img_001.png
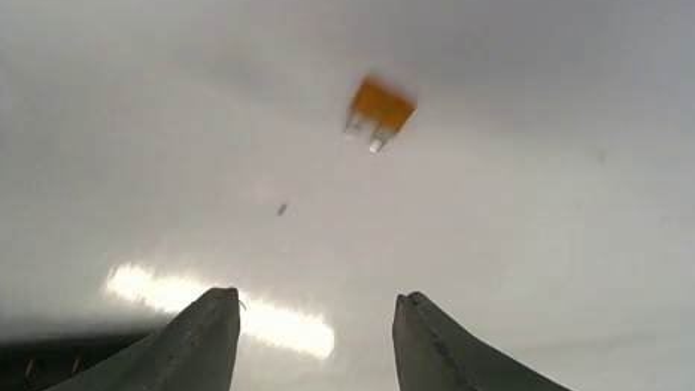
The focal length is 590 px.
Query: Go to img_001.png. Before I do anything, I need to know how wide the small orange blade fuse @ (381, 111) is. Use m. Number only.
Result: 0.019
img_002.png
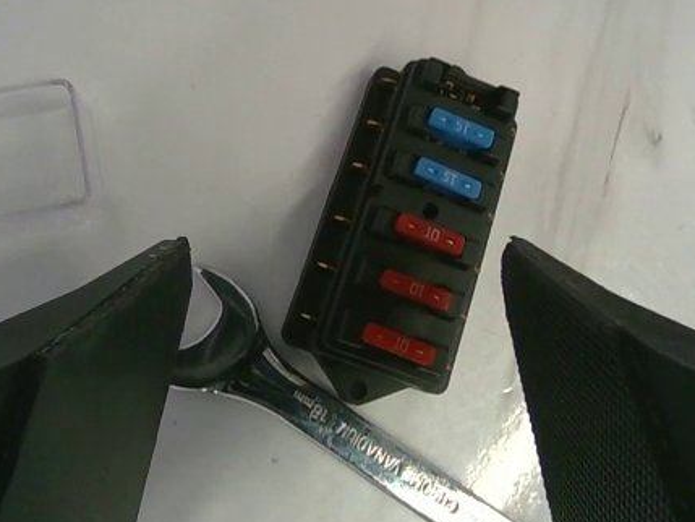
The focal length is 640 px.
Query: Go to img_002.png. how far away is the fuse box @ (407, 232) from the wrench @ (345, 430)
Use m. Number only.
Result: 0.064
